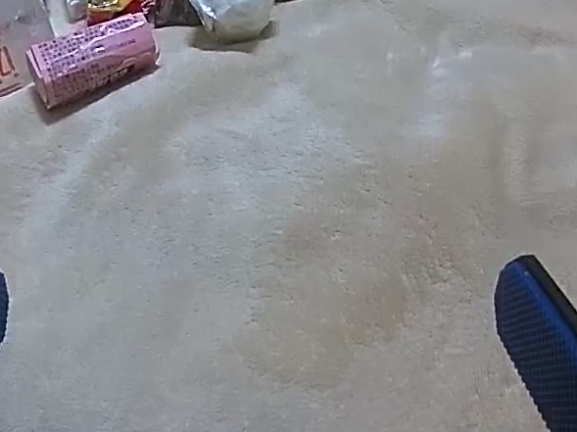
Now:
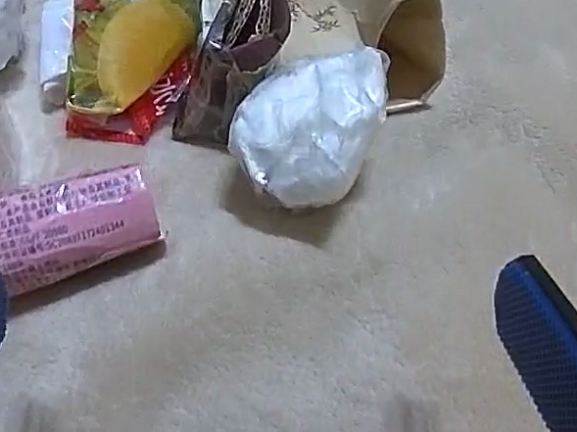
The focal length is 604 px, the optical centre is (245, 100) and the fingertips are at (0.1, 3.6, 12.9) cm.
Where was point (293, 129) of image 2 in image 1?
out of view
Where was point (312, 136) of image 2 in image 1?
out of view
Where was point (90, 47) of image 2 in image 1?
out of view
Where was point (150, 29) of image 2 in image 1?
out of view
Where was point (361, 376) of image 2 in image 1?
[283, 110]
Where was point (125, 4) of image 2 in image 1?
out of view
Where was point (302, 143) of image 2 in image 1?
out of view
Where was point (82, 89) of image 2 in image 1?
out of view
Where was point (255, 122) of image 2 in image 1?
out of view
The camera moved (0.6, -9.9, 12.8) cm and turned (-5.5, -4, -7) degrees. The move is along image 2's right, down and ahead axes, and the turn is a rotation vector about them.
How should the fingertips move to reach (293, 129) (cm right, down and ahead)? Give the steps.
In image 1: out of view, so can't triangulate
Estimated depth ≈ 17.7 cm
Right of the camera = (x - centre x) × depth / focal length = (293 - 245) × 17.7 / 604 = 1.4 cm
Down from the camera = (y - centre y) × depth / focal length = (129 - 100) × 17.7 / 604 = 0.8 cm
Offset = (right, down, depth) - fingertips = (1.4, 0.8, 17.7) - (0.1, 3.6, 12.9) = (1.3, -2.8, 4.8) cm
Would the fingertips close on that exact spot? no
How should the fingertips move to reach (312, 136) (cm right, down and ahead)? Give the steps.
In image 1: out of view, so can't triangulate
Estimated depth ≈ 17.4 cm
Right of the camera = (x - centre x) × depth / focal length = (312 - 245) × 17.4 / 604 = 1.9 cm
Down from the camera = (y - centre y) × depth / focal length = (136 - 100) × 17.4 / 604 = 1.0 cm
Offset = (right, down, depth) - fingertips = (1.9, 1.0, 17.4) - (0.1, 3.6, 12.9) = (1.8, -2.6, 4.5) cm
Would the fingertips close on that exact spot? no
